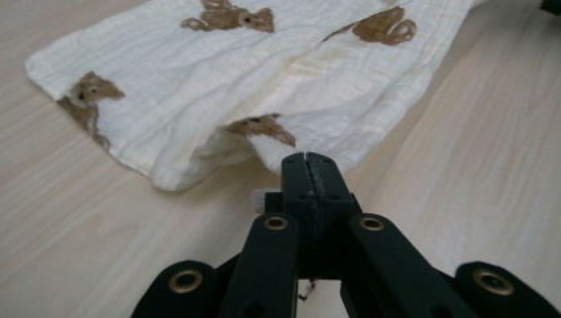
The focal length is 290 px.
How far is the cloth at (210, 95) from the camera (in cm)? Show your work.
Real size: about 26.4 cm
Edges: (50, 95), (420, 95)
Size in pixels = 420 - 50 = 370 px
Distance from the camera = focal length * real size / size in pixels = 290 * 26.4 / 370 = 20.7 cm
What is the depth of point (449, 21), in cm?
22.4
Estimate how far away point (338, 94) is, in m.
0.214
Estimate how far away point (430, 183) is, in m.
0.191
